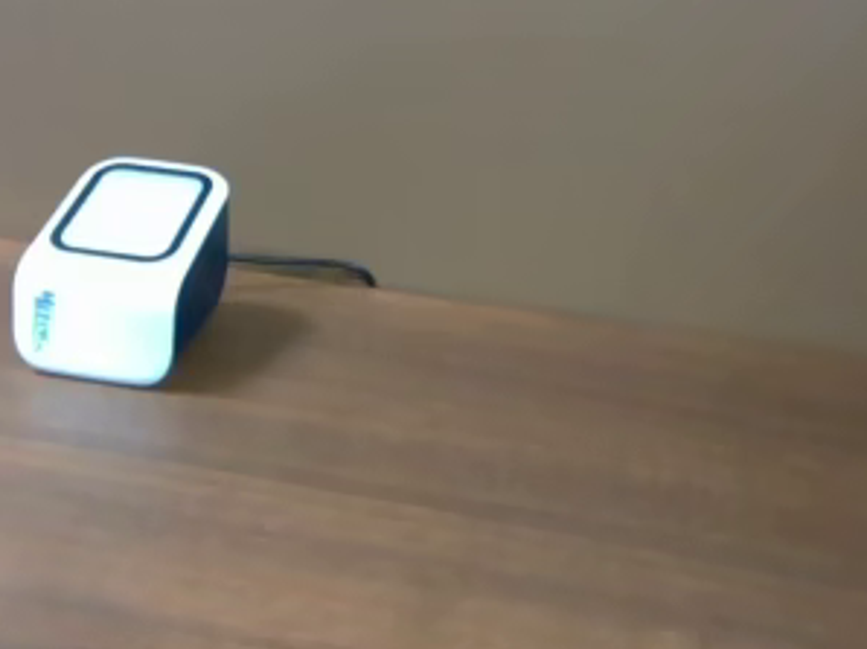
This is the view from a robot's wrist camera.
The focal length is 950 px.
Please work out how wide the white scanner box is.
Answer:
11 cm.
